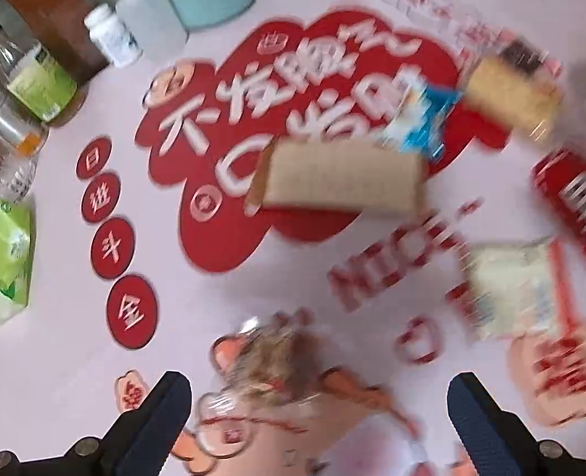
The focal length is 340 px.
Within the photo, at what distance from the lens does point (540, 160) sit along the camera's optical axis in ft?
0.755

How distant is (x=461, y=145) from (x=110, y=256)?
31.3 centimetres

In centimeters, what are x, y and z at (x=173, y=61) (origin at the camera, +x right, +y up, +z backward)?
(-15.4, 22.9, -38.0)

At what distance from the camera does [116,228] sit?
28.8 cm

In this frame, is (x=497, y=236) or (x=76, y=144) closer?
(x=497, y=236)

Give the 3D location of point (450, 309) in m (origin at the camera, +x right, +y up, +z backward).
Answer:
(0.102, -0.044, -0.203)

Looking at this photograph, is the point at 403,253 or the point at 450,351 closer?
the point at 450,351

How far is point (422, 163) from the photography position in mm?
235

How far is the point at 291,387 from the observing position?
0.174 metres

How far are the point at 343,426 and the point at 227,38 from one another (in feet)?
1.404

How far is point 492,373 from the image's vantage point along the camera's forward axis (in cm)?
18.0

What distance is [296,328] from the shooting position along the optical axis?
21.9 cm

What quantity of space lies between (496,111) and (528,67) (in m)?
0.100

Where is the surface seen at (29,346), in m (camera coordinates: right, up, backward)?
(-0.275, -0.099, -0.264)

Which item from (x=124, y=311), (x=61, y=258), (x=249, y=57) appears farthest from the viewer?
(x=249, y=57)

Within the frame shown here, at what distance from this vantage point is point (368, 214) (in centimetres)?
24.1

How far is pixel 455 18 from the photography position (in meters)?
0.322

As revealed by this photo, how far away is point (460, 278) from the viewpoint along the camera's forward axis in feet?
0.686

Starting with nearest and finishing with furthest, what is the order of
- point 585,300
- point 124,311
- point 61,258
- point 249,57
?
point 585,300, point 124,311, point 61,258, point 249,57

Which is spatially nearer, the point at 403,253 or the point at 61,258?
the point at 403,253

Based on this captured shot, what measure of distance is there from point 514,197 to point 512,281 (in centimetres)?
7.6

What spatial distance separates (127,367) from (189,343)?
0.060m

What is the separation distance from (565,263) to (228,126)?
30.4 centimetres
